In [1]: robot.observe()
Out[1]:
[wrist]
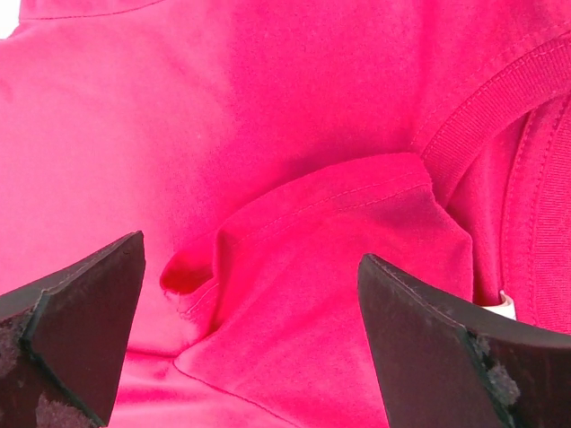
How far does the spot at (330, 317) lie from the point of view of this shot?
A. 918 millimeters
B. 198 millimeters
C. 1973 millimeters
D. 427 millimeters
B.
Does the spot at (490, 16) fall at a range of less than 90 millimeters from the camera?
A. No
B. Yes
A.
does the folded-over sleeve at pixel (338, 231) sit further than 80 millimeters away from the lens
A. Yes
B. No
A.
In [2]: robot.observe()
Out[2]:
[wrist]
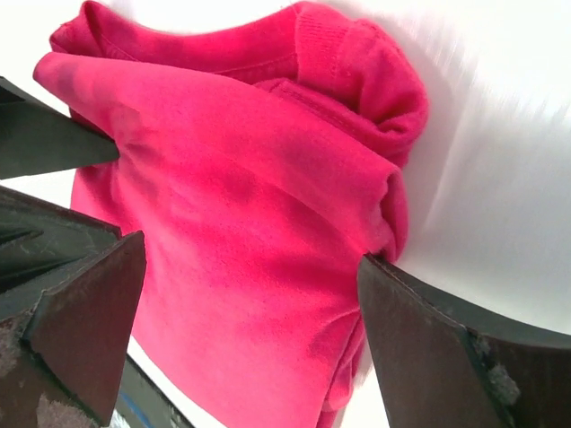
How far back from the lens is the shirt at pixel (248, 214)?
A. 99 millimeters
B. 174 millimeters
B.
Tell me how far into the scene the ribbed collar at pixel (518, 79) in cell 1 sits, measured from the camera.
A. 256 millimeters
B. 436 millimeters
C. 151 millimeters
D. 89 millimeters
C.
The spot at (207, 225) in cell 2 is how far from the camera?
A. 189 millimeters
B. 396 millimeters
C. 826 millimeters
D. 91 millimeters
A.
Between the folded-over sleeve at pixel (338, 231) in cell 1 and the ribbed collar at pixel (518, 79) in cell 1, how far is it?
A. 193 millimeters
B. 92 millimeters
B.
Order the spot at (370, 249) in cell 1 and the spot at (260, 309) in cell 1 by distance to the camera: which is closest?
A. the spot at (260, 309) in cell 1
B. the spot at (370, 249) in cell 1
B.
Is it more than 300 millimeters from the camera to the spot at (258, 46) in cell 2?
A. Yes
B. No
B.
